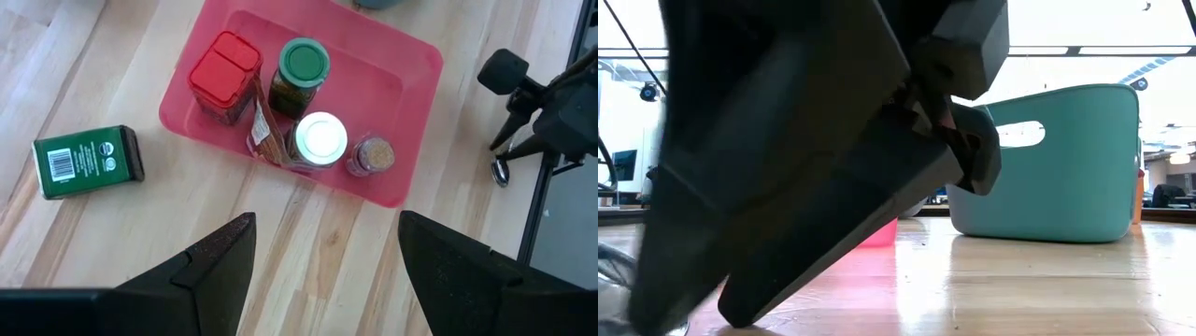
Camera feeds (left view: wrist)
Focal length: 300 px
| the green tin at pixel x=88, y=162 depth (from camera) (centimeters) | 28.8 |
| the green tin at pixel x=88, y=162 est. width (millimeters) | 57 |
